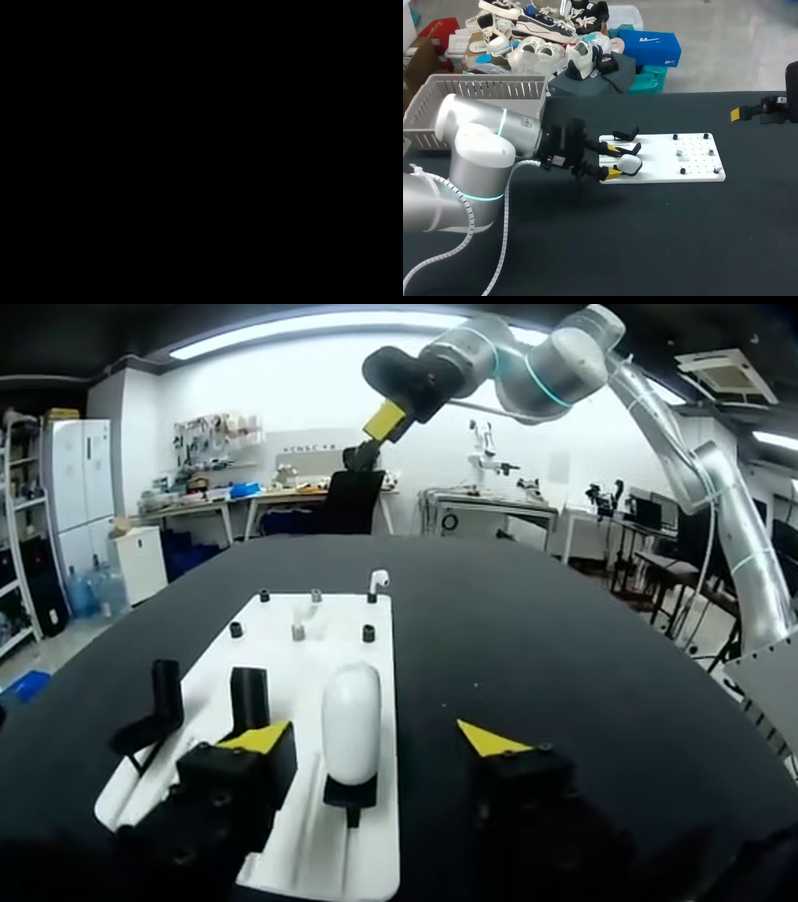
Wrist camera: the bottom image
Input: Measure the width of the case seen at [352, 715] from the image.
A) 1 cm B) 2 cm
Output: B)
